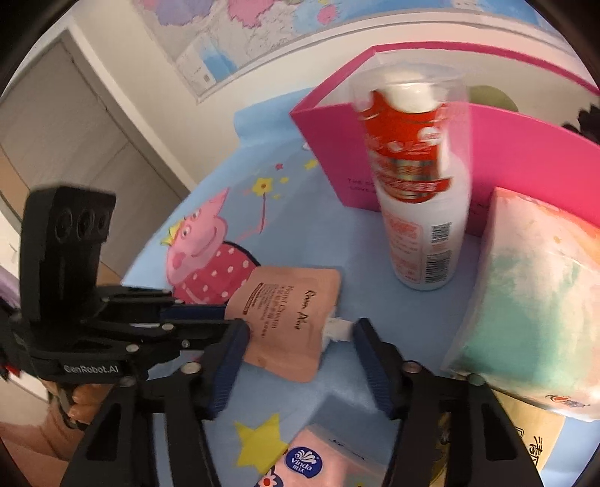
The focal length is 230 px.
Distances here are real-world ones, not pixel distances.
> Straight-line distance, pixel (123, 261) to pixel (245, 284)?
52.4 inches.
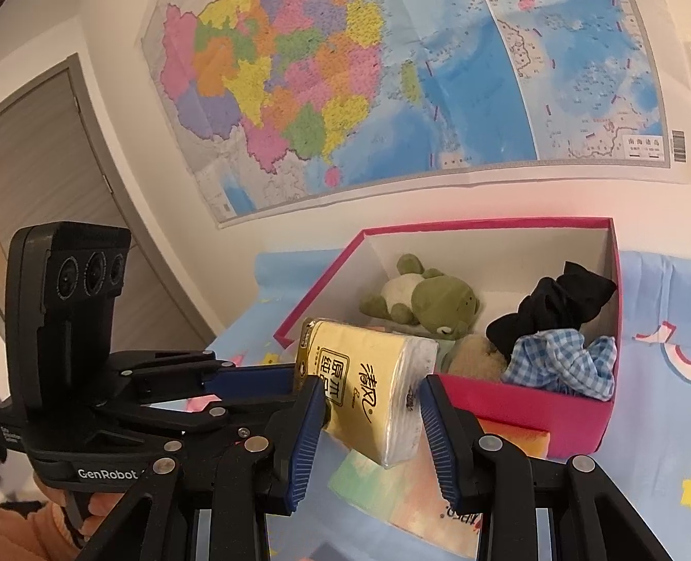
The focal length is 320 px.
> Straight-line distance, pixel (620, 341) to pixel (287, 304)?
19.8 inches.
